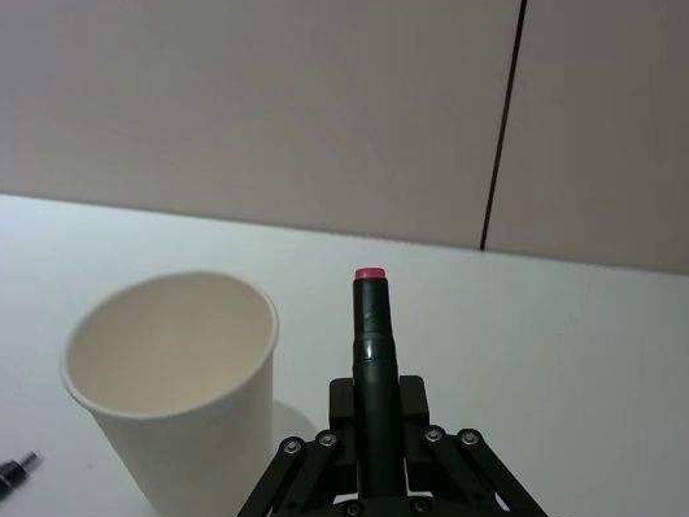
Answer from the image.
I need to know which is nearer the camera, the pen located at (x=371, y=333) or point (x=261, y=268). The pen located at (x=371, y=333).
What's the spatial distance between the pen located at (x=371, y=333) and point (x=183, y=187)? Approx. 15.2 inches.
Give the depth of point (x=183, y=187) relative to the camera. Approx. 20.1 inches.
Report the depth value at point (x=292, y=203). Approx. 19.5 inches.
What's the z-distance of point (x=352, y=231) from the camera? Approx. 19.6 inches.
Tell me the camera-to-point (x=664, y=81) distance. Approx. 14.0 inches.
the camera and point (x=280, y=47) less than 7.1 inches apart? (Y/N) N.
